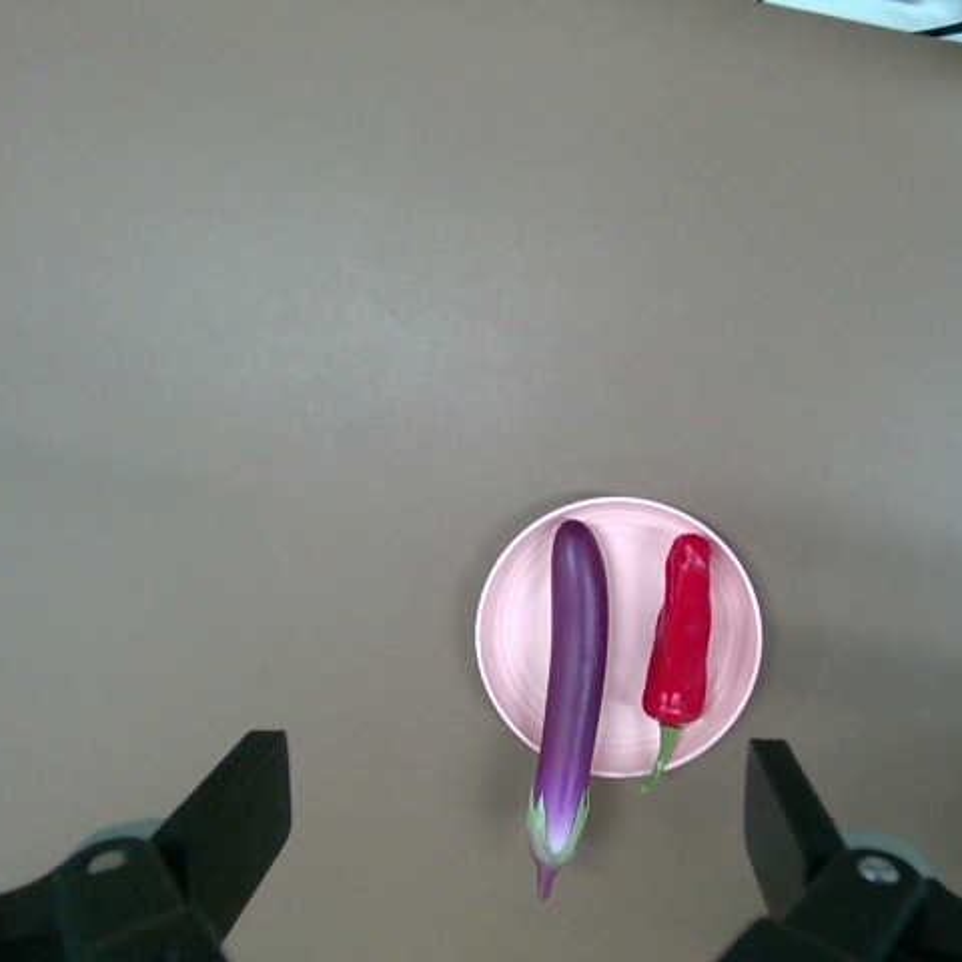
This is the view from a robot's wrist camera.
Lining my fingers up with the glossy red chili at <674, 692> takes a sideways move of 8 cm right.
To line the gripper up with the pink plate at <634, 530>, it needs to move 6 cm right.
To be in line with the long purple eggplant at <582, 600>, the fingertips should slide 2 cm right.
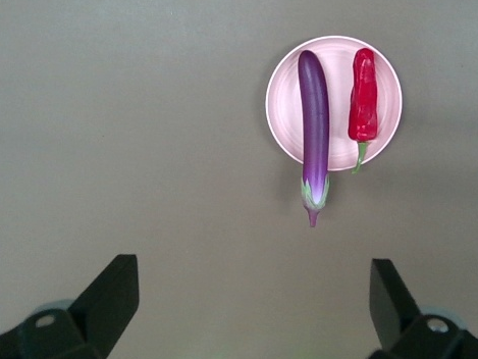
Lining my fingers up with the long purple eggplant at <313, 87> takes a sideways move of 6 cm right.
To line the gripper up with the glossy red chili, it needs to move 13 cm right.
